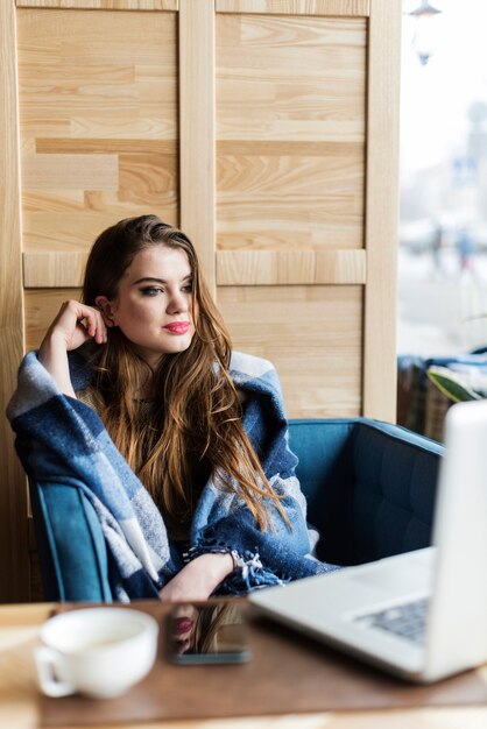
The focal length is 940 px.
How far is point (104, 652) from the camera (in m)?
0.906
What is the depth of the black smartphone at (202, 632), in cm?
103.0
